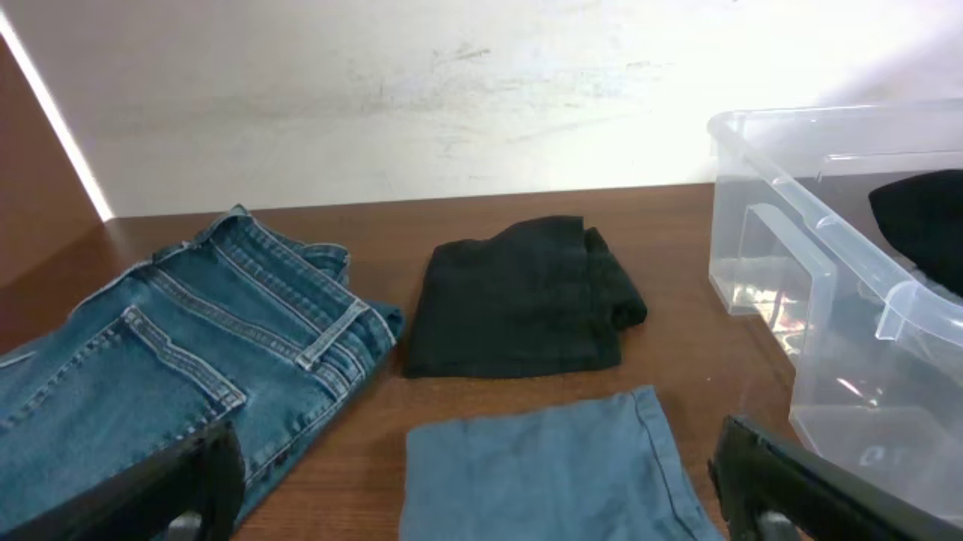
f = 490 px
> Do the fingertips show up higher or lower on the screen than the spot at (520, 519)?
Higher
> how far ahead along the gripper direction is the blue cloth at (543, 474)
Roughly 9.8 centimeters
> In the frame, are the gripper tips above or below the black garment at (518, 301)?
Below
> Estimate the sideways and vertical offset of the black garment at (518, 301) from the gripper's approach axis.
2.8 centimeters right / 12.4 centimeters down
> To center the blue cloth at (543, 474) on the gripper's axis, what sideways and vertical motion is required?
3.0 centimeters right / 11.9 centimeters down
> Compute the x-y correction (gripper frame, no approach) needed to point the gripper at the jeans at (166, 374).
20.7 centimeters left / 12.7 centimeters down
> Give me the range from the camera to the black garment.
Roughly 39.8 centimeters
